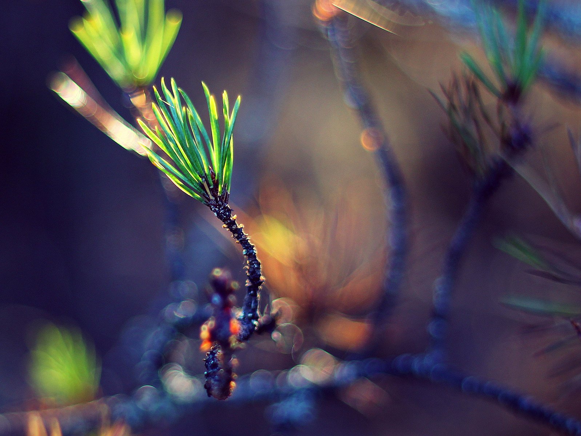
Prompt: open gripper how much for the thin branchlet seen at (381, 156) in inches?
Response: 0.3 in.

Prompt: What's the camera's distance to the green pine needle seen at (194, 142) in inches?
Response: 4.4 in.

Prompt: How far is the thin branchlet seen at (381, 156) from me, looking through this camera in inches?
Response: 6.7 in.

